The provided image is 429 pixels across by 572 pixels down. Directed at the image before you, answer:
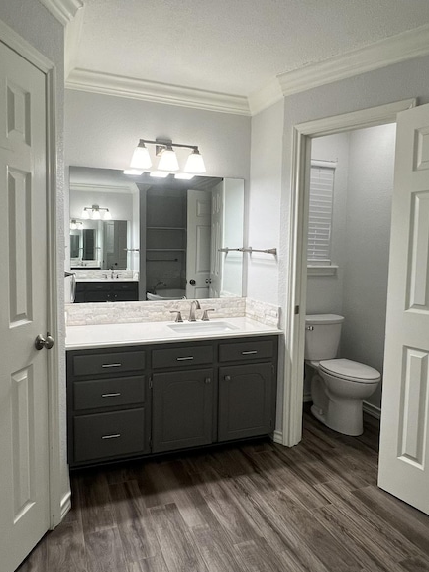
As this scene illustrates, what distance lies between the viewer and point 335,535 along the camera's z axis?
6.70ft

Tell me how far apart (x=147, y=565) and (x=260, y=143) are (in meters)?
2.70

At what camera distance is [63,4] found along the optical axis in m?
1.85

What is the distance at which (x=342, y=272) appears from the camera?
12.1 feet

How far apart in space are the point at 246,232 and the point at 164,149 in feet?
2.85

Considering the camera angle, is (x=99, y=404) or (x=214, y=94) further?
(x=214, y=94)

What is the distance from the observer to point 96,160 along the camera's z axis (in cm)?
290

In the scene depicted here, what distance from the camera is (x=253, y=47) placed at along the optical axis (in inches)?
92.3

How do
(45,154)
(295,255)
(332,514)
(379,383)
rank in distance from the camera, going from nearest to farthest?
(45,154) → (332,514) → (295,255) → (379,383)

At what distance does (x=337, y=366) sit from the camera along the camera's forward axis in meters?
3.21

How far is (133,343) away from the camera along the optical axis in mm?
2491

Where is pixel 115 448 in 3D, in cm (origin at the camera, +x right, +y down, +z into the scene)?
(-58, 96, 252)

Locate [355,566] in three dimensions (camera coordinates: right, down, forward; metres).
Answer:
(0.60, 1.20, 1.85)

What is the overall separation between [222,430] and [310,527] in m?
0.84

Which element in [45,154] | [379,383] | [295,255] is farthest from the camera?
[379,383]

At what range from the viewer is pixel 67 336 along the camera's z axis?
2609 millimetres

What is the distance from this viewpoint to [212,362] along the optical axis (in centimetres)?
271

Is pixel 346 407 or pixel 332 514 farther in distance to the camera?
pixel 346 407

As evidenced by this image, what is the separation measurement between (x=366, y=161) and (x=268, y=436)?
2.30 metres

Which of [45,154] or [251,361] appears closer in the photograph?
[45,154]

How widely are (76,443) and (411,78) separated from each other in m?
2.69

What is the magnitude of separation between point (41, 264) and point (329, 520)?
1.86 meters

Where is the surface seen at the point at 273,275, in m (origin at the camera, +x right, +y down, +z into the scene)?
(0.42, -0.08, 2.99)
